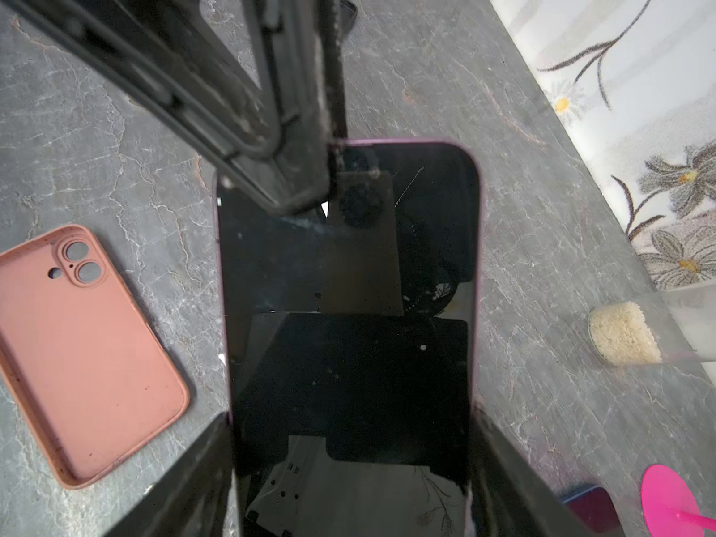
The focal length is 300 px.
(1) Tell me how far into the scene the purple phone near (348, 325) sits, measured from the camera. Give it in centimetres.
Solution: 8.3 cm
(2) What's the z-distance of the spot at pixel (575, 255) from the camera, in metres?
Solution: 0.389 m
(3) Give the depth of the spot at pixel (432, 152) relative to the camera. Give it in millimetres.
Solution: 76 mm
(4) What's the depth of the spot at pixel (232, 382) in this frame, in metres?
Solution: 0.085 m
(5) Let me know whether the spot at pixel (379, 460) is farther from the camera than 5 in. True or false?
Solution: false
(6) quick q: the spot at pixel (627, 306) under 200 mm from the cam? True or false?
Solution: false
